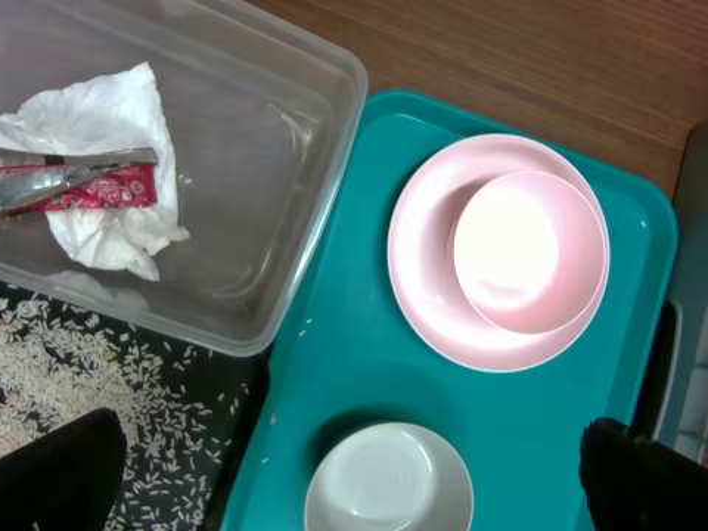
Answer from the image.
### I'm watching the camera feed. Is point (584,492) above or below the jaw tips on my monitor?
below

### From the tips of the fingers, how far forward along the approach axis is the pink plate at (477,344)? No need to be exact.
24 centimeters

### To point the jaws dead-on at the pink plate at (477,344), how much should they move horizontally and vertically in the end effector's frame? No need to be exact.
right by 10 centimeters, then down by 15 centimeters

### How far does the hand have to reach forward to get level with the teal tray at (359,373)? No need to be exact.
23 centimeters

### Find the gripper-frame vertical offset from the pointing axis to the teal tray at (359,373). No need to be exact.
down by 17 centimeters

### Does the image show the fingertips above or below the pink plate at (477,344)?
below

